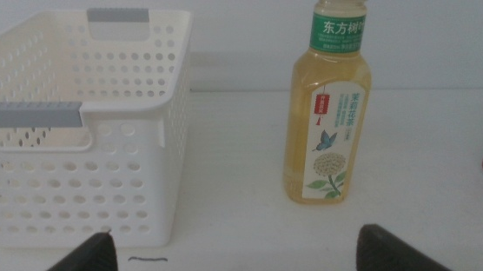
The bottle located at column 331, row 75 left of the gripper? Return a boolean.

false

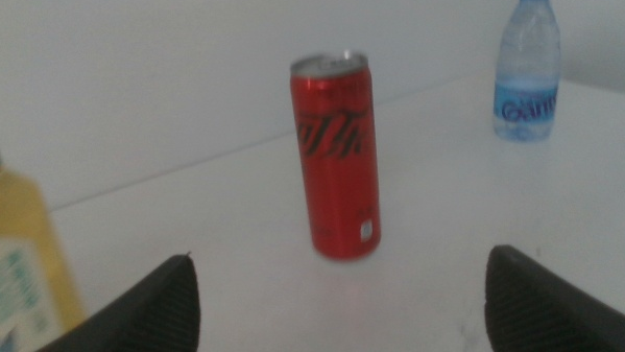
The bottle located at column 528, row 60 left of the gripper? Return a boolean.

false

